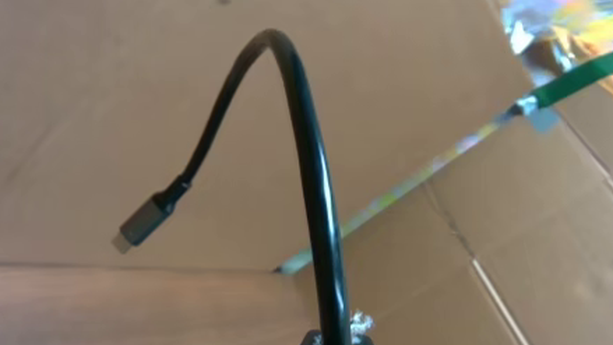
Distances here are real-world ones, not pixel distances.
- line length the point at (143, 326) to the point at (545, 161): 83.2 centimeters
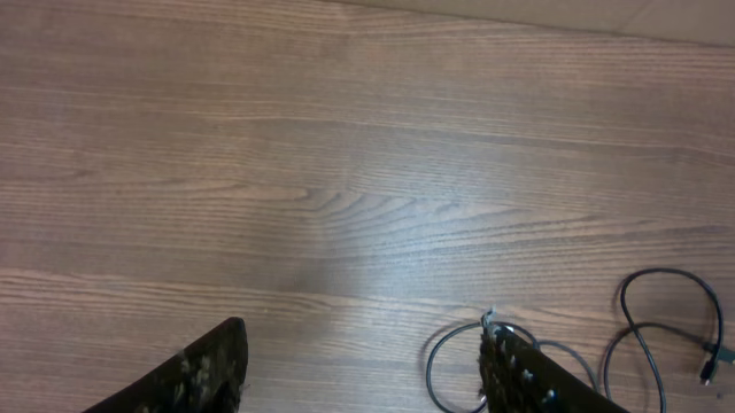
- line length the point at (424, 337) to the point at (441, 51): 36.6 centimeters
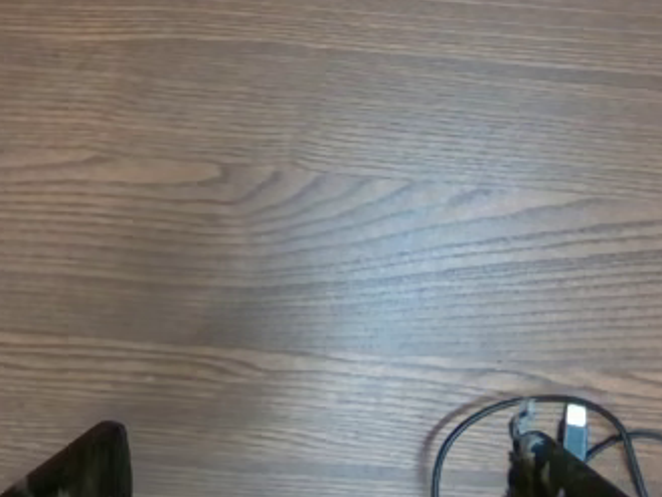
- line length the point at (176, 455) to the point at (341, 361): 12.4 centimeters
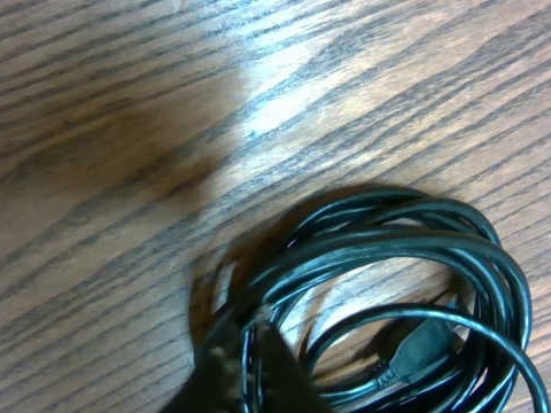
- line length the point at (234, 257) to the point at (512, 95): 11.0 centimeters
